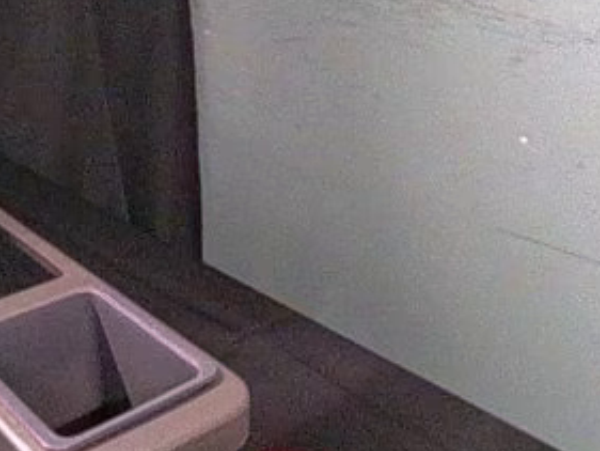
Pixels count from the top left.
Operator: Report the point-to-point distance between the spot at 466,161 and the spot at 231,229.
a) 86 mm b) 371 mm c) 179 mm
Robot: b) 371 mm
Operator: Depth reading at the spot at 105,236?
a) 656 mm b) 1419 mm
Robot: a) 656 mm
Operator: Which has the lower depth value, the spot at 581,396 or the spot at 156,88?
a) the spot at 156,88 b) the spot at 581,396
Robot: b) the spot at 581,396
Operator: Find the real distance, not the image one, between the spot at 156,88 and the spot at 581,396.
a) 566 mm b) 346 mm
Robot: a) 566 mm
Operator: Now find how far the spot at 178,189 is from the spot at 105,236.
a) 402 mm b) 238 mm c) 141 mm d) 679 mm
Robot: a) 402 mm
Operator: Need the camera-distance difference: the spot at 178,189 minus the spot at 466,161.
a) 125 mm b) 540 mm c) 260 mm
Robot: c) 260 mm
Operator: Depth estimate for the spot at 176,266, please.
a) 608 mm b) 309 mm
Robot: a) 608 mm
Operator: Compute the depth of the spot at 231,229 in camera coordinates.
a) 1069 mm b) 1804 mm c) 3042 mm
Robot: a) 1069 mm
